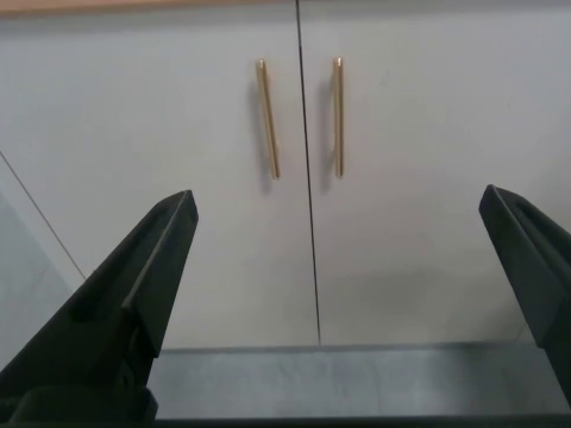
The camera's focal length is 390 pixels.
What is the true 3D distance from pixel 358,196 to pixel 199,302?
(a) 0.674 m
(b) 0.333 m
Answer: (b)
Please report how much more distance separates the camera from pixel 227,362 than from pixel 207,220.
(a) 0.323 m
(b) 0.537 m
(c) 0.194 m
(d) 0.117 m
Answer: (a)
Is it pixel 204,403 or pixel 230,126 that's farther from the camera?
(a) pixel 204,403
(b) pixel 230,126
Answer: (a)
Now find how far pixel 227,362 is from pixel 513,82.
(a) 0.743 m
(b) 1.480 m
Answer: (a)
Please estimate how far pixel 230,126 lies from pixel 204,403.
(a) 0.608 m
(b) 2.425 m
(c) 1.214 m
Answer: (a)
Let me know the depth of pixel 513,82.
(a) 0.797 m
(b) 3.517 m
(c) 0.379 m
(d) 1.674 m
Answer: (c)
